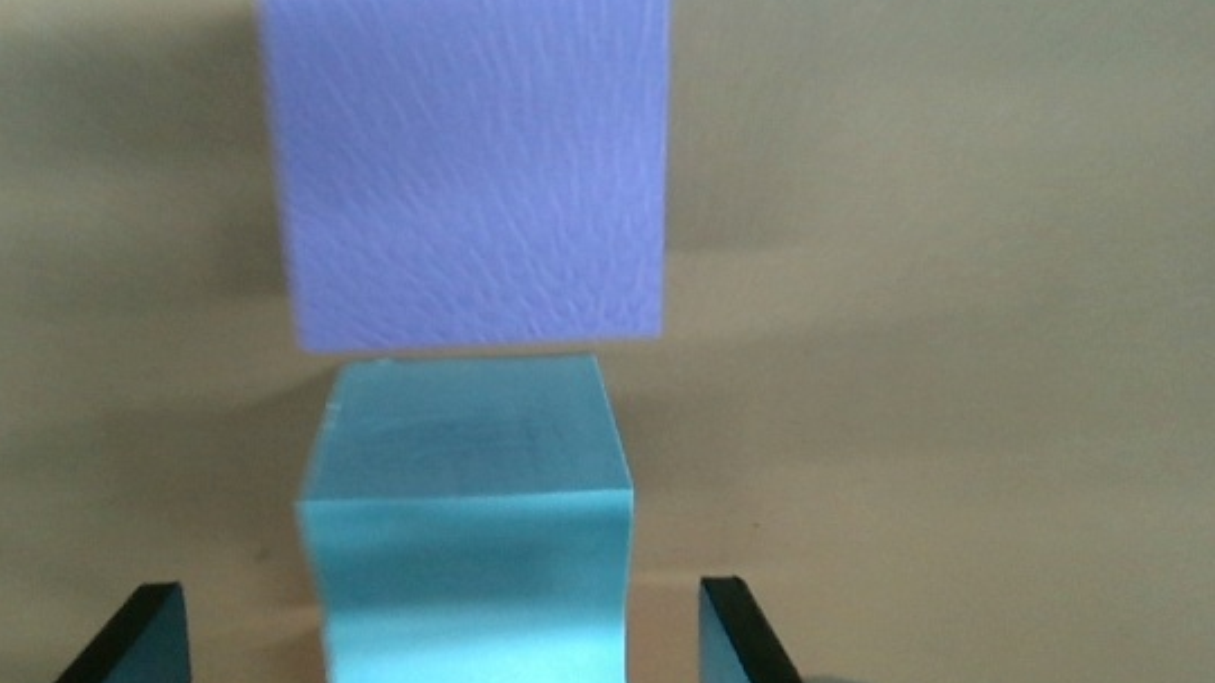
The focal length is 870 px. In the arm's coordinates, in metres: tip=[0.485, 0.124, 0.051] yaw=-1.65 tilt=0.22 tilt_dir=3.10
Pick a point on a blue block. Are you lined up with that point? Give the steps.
Blue block: at (468, 556)
Going straight down, the gripper lands at: (444, 596)
Offset right in the image ≈ 0.005 m
Offset up in the image ≈ 0.012 m
Image right, in the arm's axes = (cos(yaw), sin(yaw)) = (cos(-1.65), sin(-1.65)) = (-0.079, -0.997)
Image up, in the arm's axes = (-sin(yaw), cos(yaw)) = (0.997, -0.079)
Move = offset right × image right + offset up × image up = 0.005 × (-0.079, -0.997) + 0.012 × (0.997, -0.079) = (0.012, -0.006) m
Goal = tip + move = (0.485, 0.124) + (0.012, -0.006) = (0.497, 0.118) m
Length of the move = √(0.012² + (-0.006)²) = 0.013 m
Lined up (within 0.02 m)? 0.013 < 0.02, so yes
